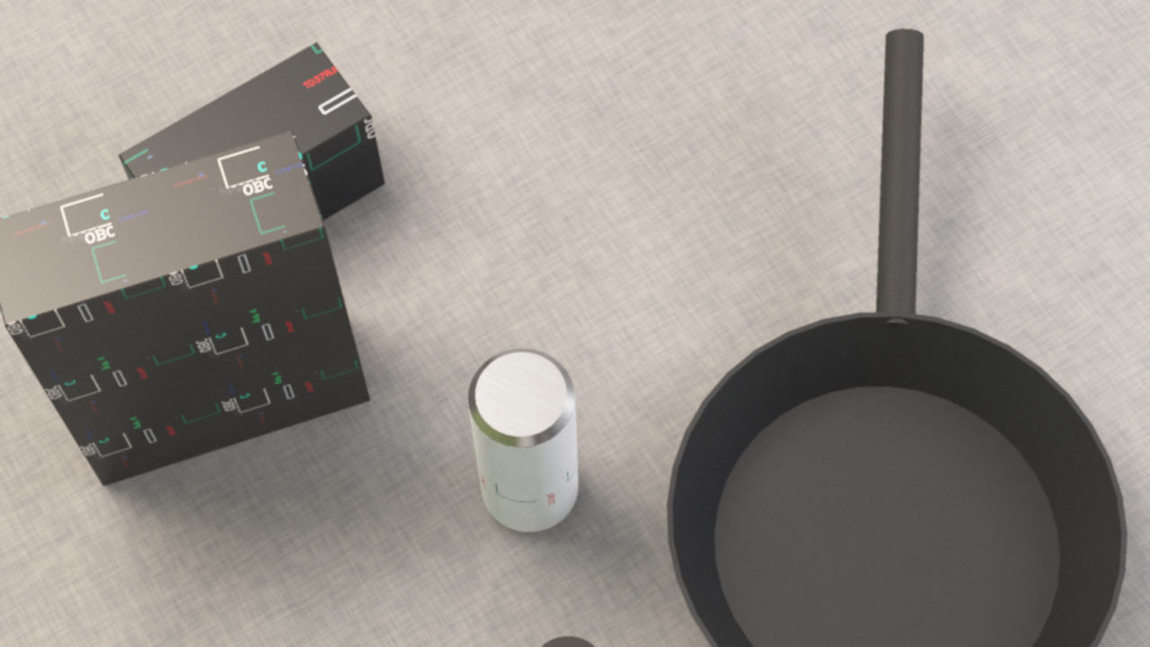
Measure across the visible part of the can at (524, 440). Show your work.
True span ≈ 5.1 cm
Edge pixels: (475, 442), (576, 438)
Span in pixels = √((576 - 475)² + (442 - 438)²) = 101 px
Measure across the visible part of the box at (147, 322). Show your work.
True span ≈ 15.4 cm
Edge pixels: (25, 360), (334, 266)
Span in pixels = √((334 - 25)² + (360 - 266)²) = 323 px
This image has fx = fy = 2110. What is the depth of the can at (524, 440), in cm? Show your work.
Depth = focal length · true span / span in pixels = 2110 · 5.1 / 101 = 106.5 cm
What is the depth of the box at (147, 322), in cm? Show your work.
Depth = focal length · true span / span in pixels = 2110 · 15.4 / 323 = 100.6 cm
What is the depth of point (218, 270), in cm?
99.7
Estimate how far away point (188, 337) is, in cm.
104.6
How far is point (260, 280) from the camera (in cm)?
101.9
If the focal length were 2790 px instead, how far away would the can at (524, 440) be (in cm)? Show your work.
Depth = focal length · true span / span in pixels = 2790 · 5.1 / 101 = 140.9 cm
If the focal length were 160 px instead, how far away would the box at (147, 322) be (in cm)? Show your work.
Depth = focal length · true span / span in pixels = 160 · 15.4 / 323 = 7.6 cm
